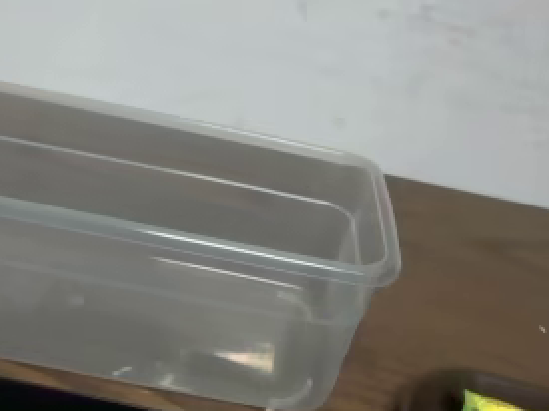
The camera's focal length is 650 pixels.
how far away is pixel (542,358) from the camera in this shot Depth: 41.4 centimetres.
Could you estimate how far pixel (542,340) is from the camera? Close to 43.2 centimetres.
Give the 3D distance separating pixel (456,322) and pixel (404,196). Somewhere around 17.9 centimetres.
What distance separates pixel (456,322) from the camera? Roughly 43.1 centimetres from the viewpoint.
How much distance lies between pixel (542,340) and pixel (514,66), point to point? roughly 25.2 centimetres
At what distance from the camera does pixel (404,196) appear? 58.9 centimetres.
